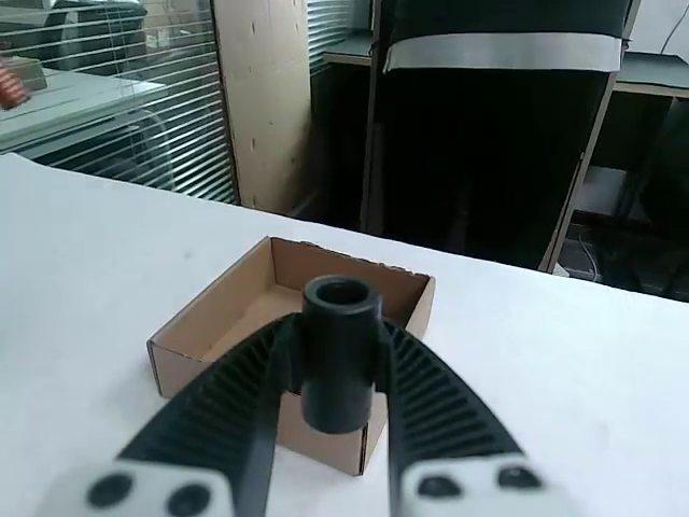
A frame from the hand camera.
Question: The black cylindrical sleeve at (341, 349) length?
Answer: 4.3 cm

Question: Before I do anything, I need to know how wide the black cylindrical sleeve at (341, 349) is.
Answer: 2.0 cm

